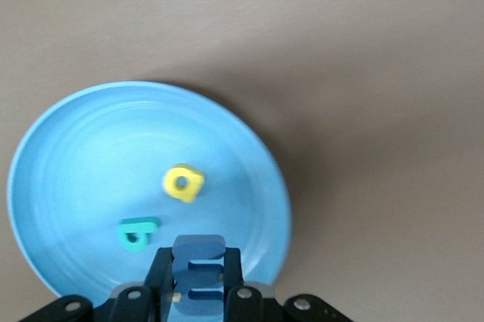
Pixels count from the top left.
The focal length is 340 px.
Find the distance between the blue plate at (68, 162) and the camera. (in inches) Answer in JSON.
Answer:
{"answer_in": 9.5}
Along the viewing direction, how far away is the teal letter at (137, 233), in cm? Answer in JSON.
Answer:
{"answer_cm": 25.3}
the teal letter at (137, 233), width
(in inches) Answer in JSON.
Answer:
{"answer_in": 1.0}
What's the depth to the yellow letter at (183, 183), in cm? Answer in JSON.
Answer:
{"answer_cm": 24.2}
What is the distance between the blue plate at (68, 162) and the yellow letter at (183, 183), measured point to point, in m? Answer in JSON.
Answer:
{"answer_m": 0.084}
